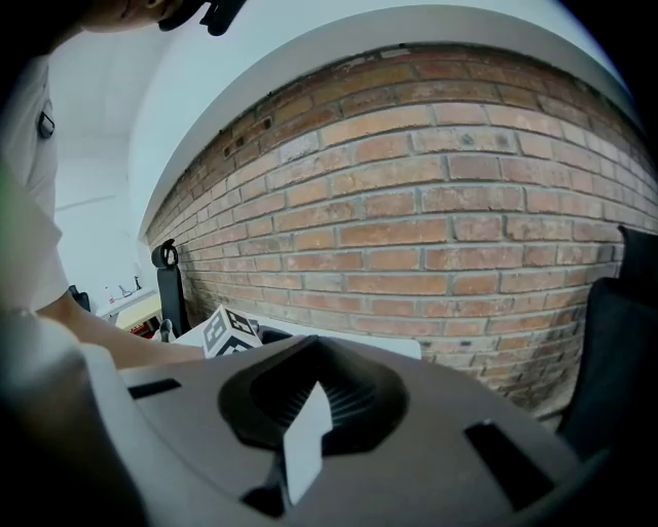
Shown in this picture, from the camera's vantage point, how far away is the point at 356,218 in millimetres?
324

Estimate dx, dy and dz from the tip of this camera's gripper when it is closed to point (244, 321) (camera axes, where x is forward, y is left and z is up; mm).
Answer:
(138, 140, -51)

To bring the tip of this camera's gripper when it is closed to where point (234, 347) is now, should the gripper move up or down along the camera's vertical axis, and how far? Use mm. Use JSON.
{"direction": "down", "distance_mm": 71}

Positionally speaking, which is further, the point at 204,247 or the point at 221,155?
the point at 204,247

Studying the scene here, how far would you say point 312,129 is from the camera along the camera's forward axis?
293 millimetres

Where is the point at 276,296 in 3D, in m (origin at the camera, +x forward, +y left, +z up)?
(0.501, 0.175, -0.115)

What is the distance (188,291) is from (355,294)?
1.259 meters

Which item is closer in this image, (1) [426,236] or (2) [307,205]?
(1) [426,236]

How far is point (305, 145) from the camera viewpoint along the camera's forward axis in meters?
0.312

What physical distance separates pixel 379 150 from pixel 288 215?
0.859 feet

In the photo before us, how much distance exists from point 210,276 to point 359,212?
774 millimetres

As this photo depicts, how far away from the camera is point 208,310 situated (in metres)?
0.840

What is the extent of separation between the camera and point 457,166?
21.3 centimetres

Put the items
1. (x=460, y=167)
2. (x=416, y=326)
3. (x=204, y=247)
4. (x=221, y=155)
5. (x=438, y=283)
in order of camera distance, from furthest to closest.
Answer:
(x=204, y=247) → (x=221, y=155) → (x=416, y=326) → (x=438, y=283) → (x=460, y=167)

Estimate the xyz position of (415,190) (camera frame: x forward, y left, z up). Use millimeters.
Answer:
(260, -168, 137)

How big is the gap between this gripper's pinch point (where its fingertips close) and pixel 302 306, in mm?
373

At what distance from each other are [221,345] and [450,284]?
431 mm

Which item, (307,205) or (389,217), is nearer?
(389,217)

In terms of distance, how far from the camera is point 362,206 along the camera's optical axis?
31.0 centimetres

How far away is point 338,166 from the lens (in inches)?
11.91

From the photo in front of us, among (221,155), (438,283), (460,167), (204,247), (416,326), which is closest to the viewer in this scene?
(460,167)

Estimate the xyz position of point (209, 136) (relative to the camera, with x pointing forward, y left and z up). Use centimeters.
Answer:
(34.4, 38.4, 40.8)

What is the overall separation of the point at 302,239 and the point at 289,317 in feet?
0.920

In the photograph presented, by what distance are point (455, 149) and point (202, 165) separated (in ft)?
2.714

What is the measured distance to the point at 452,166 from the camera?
0.708 ft

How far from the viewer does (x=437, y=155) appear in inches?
8.73

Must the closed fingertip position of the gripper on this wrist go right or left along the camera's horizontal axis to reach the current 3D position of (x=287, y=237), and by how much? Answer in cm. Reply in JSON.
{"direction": "left", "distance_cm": 10.3}
